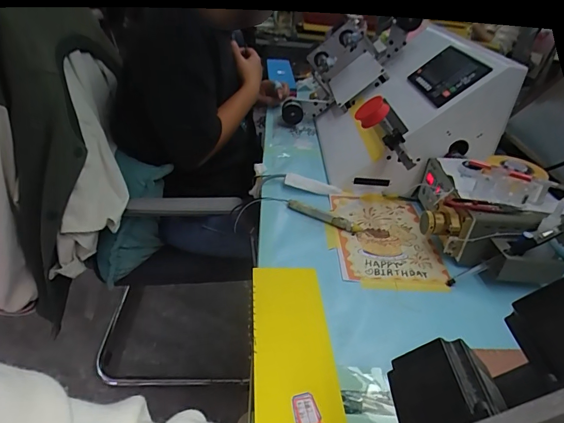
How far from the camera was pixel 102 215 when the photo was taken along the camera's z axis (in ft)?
2.588

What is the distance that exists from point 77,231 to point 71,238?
0.020 meters

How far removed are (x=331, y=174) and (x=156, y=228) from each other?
427 mm

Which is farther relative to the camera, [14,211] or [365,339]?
[14,211]

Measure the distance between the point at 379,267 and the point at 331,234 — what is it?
0.089m

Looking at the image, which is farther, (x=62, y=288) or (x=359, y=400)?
(x=62, y=288)

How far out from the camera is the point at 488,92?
0.650 meters

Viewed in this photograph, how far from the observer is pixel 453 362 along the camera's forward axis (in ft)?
0.794

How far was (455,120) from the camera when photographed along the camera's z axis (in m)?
0.665

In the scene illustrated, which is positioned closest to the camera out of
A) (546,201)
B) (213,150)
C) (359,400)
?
(359,400)

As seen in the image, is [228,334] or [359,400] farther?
[228,334]

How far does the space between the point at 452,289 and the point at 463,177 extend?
0.187 m

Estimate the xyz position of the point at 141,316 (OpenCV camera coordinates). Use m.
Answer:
(-0.439, 0.329, 1.249)

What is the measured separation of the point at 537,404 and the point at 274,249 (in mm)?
382

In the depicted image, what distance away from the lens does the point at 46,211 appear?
767 mm

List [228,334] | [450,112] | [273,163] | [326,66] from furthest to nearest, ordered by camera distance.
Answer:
[228,334] → [326,66] → [273,163] → [450,112]

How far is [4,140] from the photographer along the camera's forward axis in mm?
693

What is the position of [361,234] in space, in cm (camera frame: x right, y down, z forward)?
(12.2, 3.5, 61.1)

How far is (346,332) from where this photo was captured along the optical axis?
0.450m

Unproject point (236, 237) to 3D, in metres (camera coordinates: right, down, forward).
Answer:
(-0.106, 0.059, 0.926)

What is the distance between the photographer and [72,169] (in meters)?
0.767

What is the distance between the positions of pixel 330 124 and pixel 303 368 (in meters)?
0.648

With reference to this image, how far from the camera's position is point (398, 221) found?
65.6 centimetres
